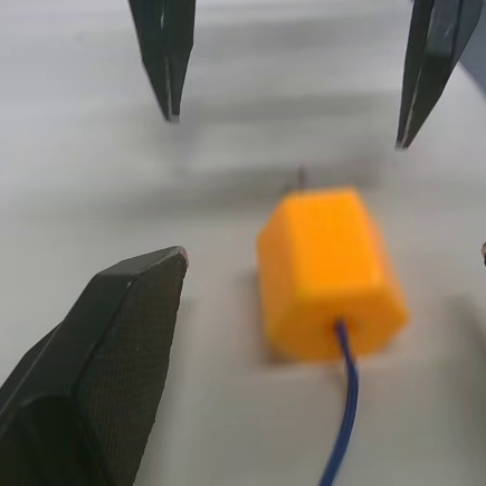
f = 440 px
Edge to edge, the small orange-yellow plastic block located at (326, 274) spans 3.2 centimetres.
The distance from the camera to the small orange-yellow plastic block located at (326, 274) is 9.3 centimetres.
